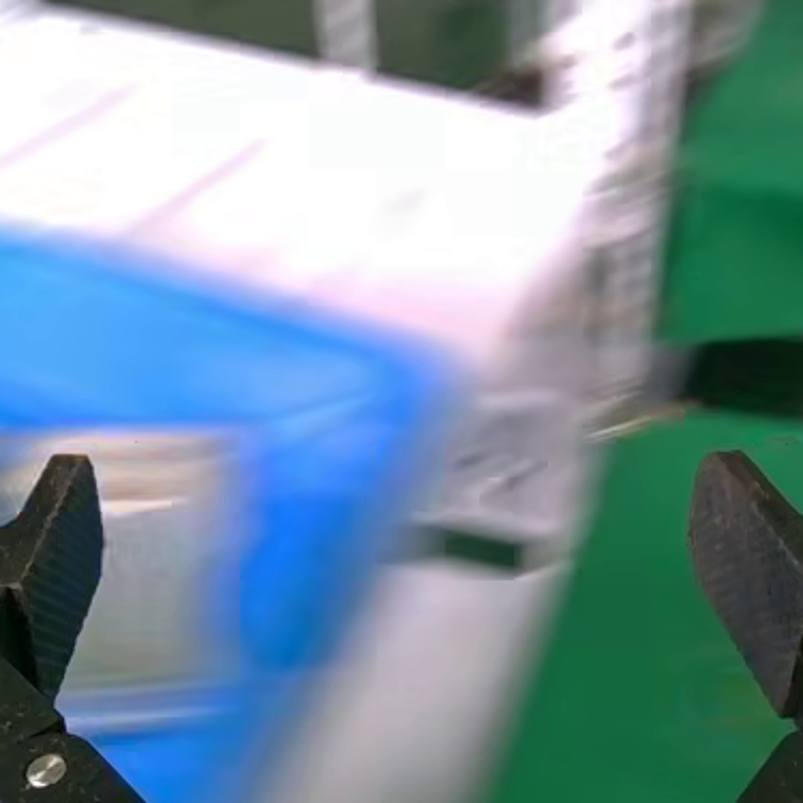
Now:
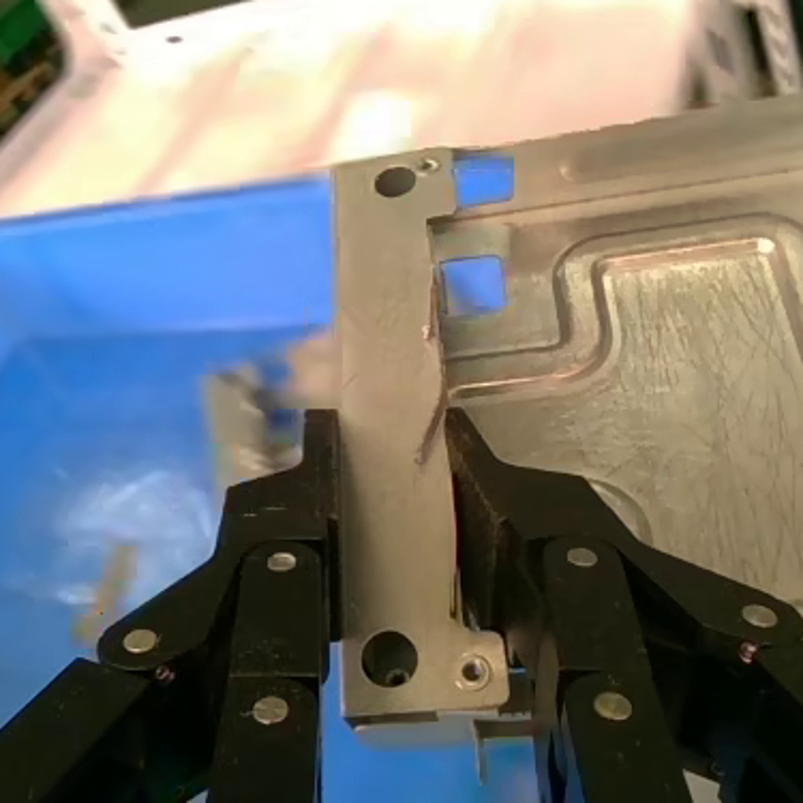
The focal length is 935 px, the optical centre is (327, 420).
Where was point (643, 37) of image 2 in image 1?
[514, 247]
